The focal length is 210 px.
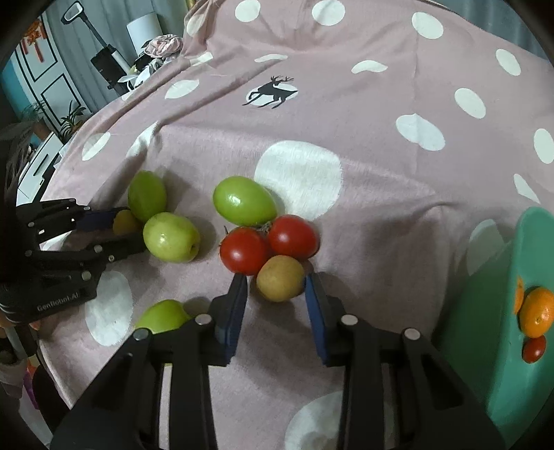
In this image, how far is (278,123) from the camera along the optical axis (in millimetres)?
207

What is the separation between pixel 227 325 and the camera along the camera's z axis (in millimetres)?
76

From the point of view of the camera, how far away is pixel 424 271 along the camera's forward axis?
0.099 metres

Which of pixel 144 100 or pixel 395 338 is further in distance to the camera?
pixel 144 100

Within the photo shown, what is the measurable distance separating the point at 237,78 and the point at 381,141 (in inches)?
9.66

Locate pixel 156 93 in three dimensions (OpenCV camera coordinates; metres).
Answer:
(-0.241, -0.263, 0.308)

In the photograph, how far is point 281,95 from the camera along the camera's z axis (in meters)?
0.241

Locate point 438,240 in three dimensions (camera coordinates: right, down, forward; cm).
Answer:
(9.9, 0.8, 10.4)

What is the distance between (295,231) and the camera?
0.127m

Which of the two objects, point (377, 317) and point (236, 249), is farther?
point (236, 249)

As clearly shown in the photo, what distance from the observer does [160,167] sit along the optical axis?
0.187 metres

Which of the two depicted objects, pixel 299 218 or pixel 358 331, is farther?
pixel 299 218

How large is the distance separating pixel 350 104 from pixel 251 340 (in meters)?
0.266

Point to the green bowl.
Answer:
(501,346)

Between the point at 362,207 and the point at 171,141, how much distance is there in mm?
190

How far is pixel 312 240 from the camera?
0.129 metres

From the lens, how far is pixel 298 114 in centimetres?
21.4

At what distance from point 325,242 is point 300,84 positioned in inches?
9.69
